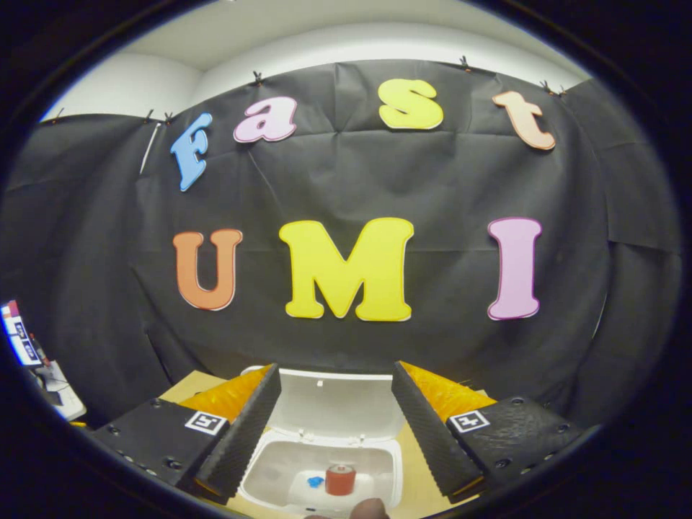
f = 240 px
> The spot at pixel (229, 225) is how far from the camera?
63.4 centimeters.
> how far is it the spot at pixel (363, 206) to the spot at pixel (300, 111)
43.6 centimeters.
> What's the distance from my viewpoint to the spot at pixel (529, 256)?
46.2 centimeters.
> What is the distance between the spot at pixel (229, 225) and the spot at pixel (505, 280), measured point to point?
80.2 centimeters.
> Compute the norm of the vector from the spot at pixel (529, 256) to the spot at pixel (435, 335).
35.6 centimeters.
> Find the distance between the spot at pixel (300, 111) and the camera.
58.5 centimeters.
